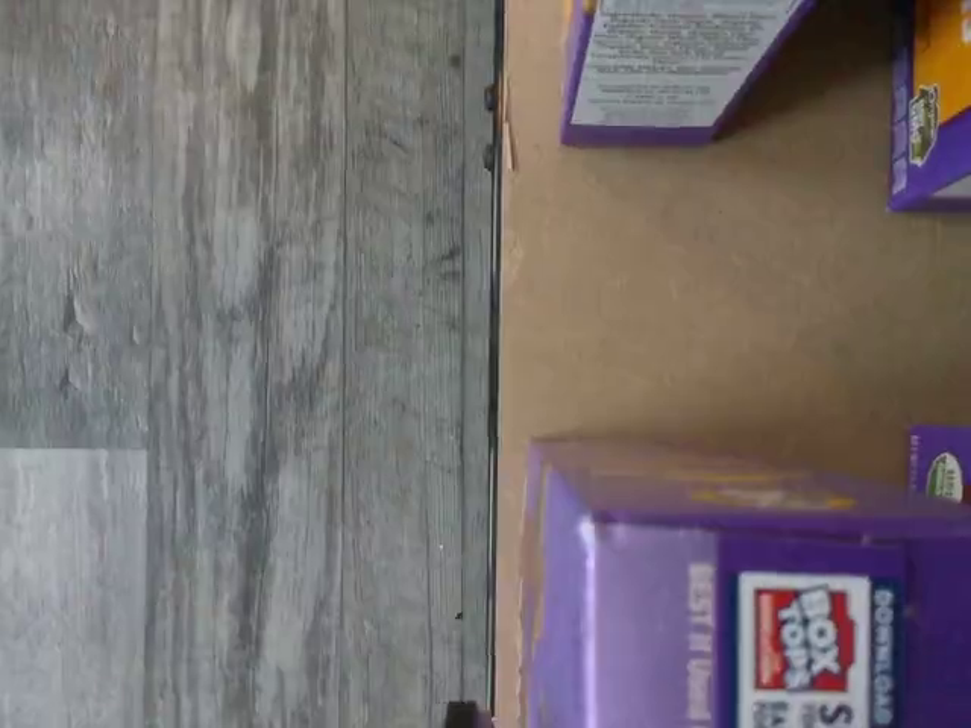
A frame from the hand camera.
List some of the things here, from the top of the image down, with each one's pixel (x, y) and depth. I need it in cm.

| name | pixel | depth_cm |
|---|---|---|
| purple cardboard box | [641, 72] | 22.8 |
| purple cardboard box | [930, 169] | 26.0 |
| purple cardboard box | [939, 467] | 26.3 |
| purple cardboard box | [663, 587] | 8.8 |

